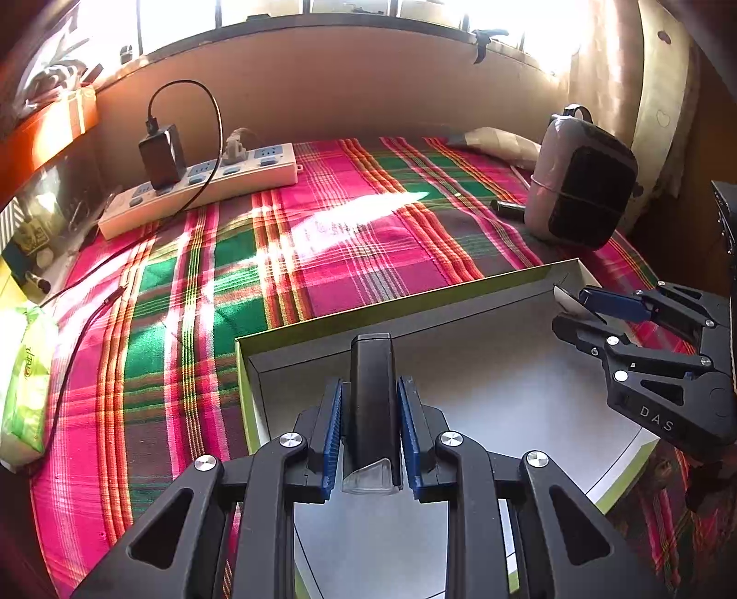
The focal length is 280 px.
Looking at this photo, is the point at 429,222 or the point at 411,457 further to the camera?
the point at 429,222

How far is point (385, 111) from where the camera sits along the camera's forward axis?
398mm

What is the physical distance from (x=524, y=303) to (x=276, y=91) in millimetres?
450

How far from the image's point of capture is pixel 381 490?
81mm

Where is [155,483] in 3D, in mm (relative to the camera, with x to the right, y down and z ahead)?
(-117, 93, 101)

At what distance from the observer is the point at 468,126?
17.47 inches

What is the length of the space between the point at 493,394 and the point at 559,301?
76 millimetres

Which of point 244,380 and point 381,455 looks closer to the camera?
point 381,455

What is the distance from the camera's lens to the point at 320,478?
2.61 inches

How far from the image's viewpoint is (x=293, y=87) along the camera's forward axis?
329 mm

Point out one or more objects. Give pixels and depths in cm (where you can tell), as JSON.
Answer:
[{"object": "slim black block", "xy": [371, 364], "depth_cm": 11.2}, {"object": "white power strip", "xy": [198, 184], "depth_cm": 23.6}, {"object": "green tissue pack", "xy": [23, 382]}]

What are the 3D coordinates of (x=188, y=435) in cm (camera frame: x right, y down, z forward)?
(-9.9, 6.7, 12.2)

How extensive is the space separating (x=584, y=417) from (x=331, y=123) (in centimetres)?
50.5

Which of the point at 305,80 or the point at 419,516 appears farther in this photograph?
the point at 305,80

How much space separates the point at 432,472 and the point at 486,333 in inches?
4.80

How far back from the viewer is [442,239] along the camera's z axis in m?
0.230

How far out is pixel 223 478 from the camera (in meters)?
0.062

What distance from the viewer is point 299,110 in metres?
0.363
